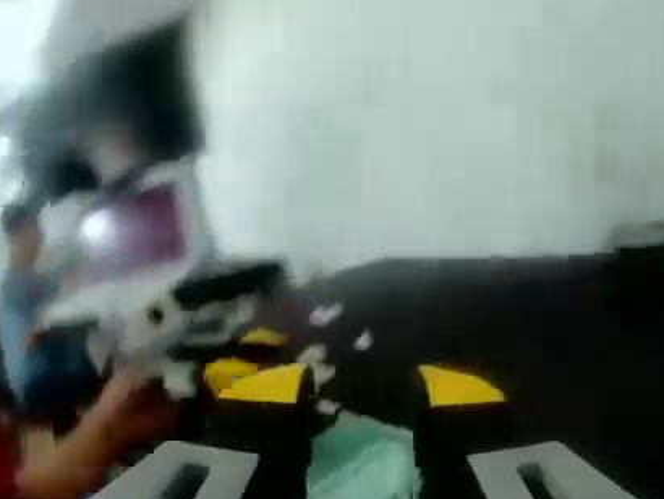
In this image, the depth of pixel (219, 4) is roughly 1.455 m.
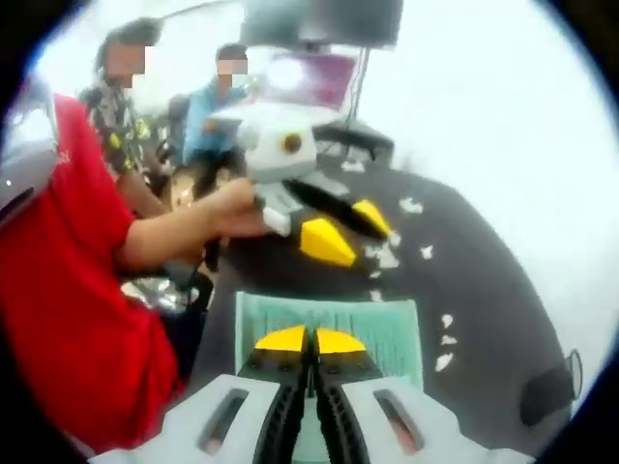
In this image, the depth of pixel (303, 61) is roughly 0.539 m.
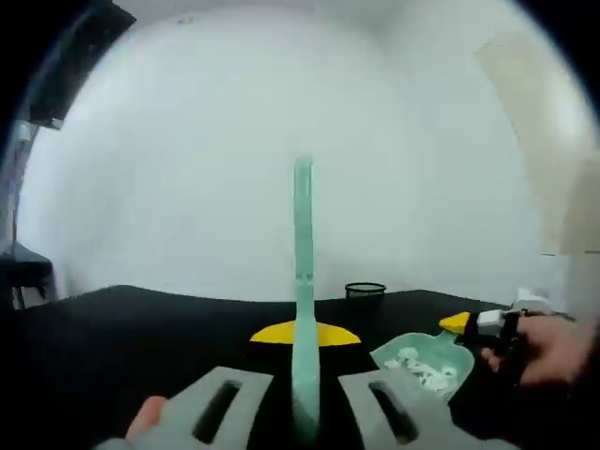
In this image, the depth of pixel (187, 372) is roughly 0.172 m.
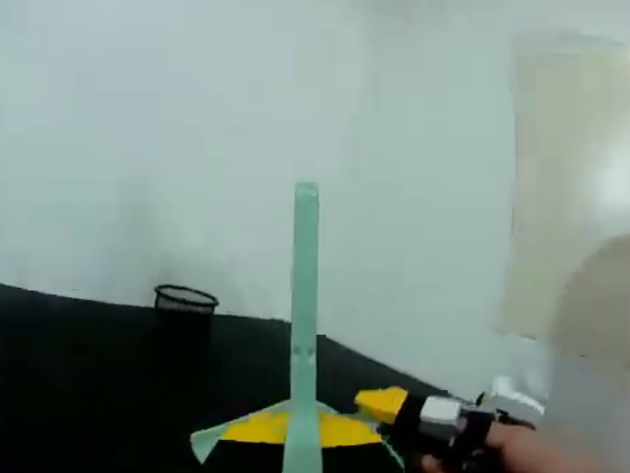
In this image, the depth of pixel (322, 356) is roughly 0.545 m.
